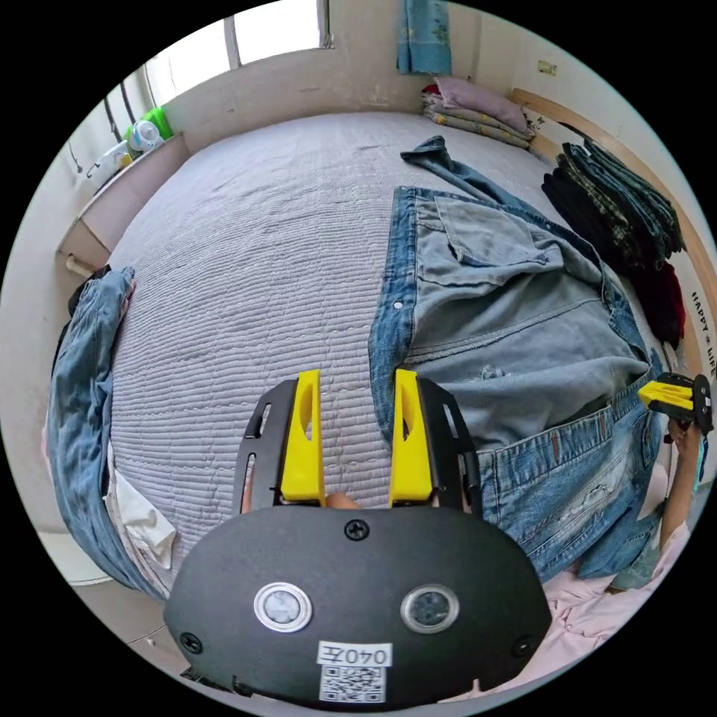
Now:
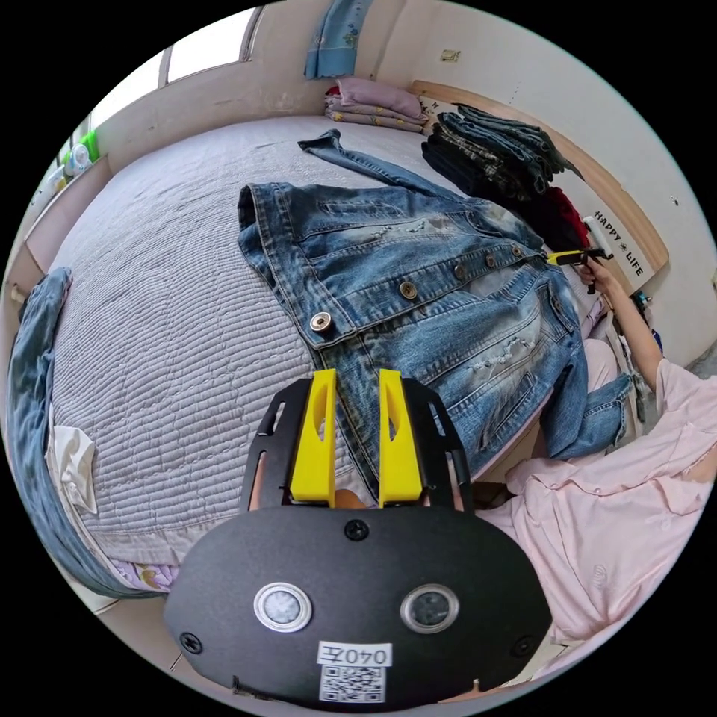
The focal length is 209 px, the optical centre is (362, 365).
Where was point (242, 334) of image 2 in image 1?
[369, 493]
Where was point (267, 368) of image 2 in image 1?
hidden
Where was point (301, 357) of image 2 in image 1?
hidden
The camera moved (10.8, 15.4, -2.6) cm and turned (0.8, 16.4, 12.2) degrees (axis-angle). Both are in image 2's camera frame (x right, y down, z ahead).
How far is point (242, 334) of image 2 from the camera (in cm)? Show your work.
In image 1: (369, 493)
Lens distortion: too large to triangulate
Estimated depth ≈ 19.6 cm
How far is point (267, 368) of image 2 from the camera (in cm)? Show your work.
In image 1: hidden, so can't triangulate
Estimated depth ≈ 19.0 cm
